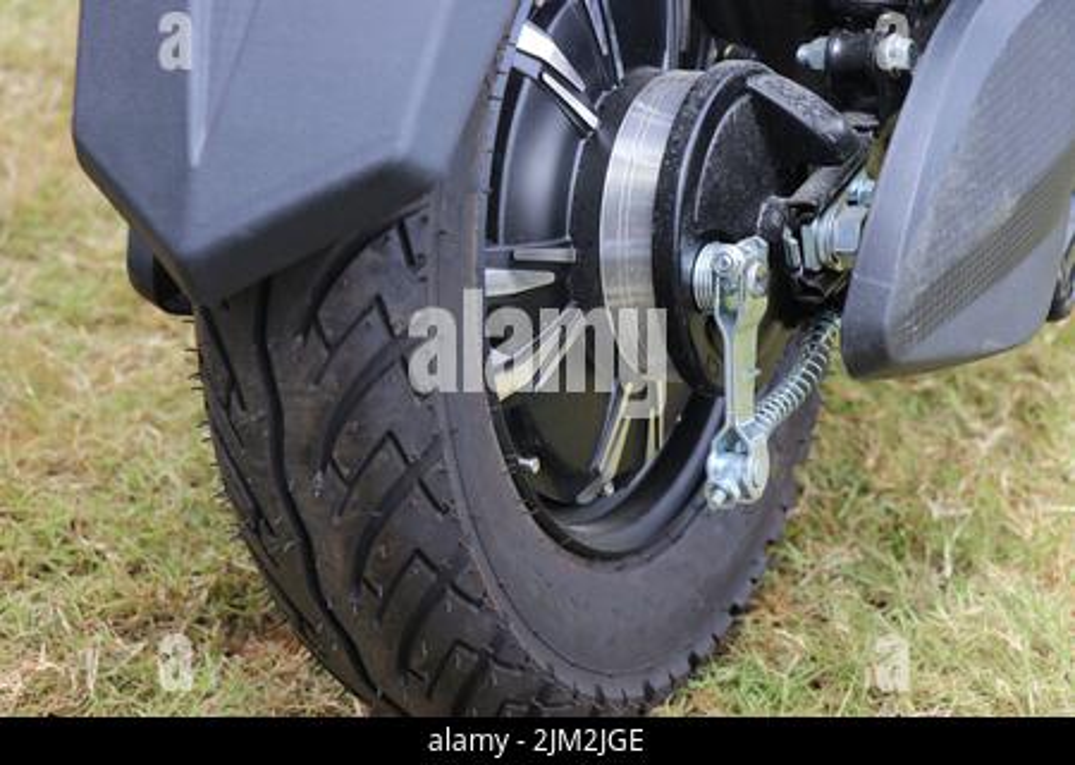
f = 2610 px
The distance from the camera to the coil spring seen at (801,376) is 112 centimeters.
The distance between the camera and point (333,340) comes out to 97 centimeters.
Measured from the camera, the silver metal linkage seen at (739,333) is 108 centimeters away.
Of the black rubber tire seen at (445,498) and the spoke seen at (610,443), the more remote from the camera is the spoke.
